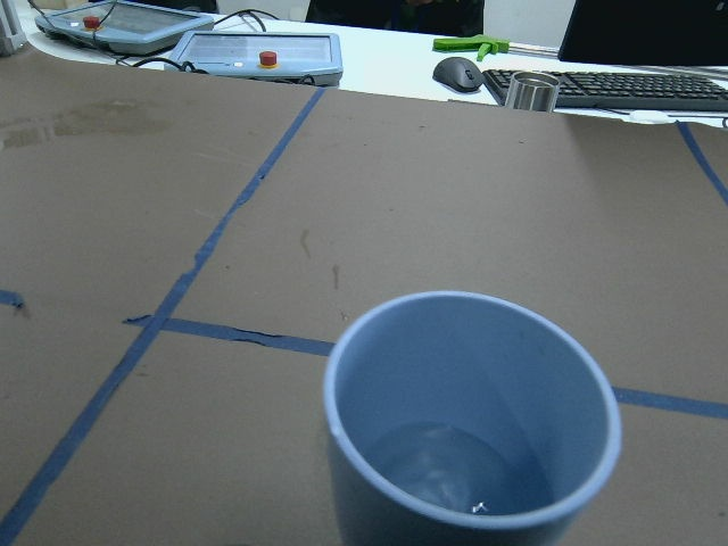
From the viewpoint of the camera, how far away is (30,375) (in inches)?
10.48

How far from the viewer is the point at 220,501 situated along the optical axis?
8.69 inches

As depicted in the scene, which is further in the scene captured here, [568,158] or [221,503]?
[568,158]

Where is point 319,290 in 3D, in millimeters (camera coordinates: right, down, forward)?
(-29, 12, 331)

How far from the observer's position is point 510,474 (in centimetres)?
17.9

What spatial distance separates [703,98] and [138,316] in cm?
100.1

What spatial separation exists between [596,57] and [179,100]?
485mm

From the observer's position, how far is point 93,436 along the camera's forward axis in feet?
0.791

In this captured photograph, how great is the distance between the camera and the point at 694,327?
32.4 cm

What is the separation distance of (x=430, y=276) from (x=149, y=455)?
196 millimetres

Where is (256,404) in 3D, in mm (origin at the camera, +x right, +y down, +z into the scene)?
(-54, 66, 260)

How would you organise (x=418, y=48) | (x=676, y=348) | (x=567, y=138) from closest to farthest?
(x=676, y=348) < (x=567, y=138) < (x=418, y=48)

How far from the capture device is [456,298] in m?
0.165

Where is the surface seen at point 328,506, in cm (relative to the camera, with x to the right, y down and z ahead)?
(-1.6, 9.9, 22.1)

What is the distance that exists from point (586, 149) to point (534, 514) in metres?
0.473

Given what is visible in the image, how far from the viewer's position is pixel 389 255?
1.197 ft

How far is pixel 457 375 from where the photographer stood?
0.180 metres

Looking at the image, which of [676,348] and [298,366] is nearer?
[298,366]

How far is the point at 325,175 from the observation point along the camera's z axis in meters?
0.450

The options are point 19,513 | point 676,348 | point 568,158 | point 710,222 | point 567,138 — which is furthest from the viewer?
point 567,138

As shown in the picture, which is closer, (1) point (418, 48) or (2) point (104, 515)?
(2) point (104, 515)

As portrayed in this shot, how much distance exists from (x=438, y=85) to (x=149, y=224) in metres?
0.687

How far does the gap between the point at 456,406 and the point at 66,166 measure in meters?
0.401
